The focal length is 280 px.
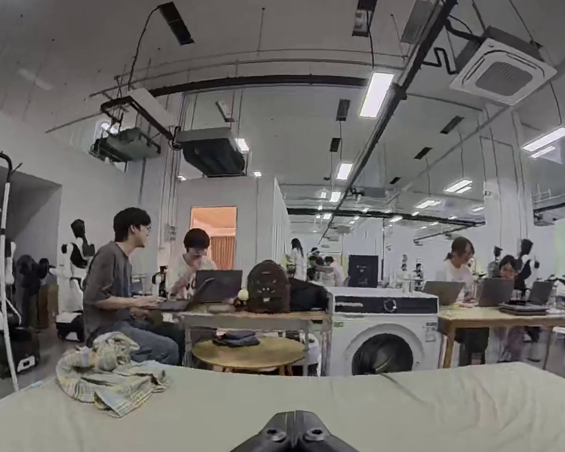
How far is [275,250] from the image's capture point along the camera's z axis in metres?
6.624

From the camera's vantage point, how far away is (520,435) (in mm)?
391

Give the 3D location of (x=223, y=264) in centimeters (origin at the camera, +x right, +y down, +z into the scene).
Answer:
(-133.4, 85.1, 636.0)

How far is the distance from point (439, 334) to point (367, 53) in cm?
429.7

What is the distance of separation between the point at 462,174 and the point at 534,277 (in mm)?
4585

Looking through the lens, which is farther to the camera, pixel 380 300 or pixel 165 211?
pixel 165 211

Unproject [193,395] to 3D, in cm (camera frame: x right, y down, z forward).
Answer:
(-27.9, 50.0, 72.9)

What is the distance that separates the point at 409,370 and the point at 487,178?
660.0 cm

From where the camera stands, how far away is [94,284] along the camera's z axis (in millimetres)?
1301

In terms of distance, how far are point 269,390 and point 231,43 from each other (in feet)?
16.986

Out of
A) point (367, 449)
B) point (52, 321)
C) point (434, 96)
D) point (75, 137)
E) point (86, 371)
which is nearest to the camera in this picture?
point (367, 449)

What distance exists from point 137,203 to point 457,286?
6.142m

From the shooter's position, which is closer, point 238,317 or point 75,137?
point 238,317

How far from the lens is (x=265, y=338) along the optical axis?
2041mm

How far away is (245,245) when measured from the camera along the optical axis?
635.6cm

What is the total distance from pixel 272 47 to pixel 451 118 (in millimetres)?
5091

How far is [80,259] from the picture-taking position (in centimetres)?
304.1

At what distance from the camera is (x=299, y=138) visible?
25.924 ft

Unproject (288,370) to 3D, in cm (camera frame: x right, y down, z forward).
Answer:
(3.3, 83.9, 151.2)

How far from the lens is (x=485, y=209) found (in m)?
5.904

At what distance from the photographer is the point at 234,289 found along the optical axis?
1721 millimetres

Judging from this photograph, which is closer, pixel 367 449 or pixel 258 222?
pixel 367 449

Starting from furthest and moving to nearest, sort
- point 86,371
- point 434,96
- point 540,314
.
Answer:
point 434,96 → point 540,314 → point 86,371
